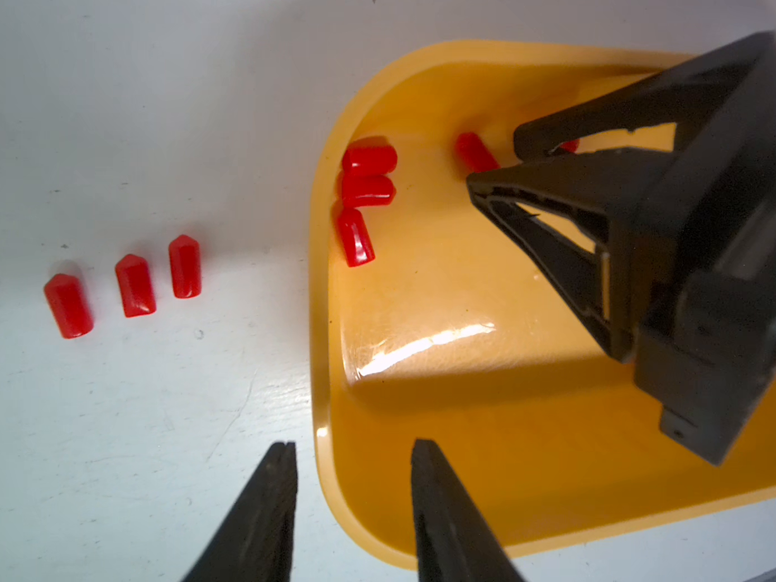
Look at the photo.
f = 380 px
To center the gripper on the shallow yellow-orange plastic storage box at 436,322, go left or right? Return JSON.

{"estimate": "right"}

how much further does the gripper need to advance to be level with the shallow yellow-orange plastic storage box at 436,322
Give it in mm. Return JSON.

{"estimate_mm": 88}

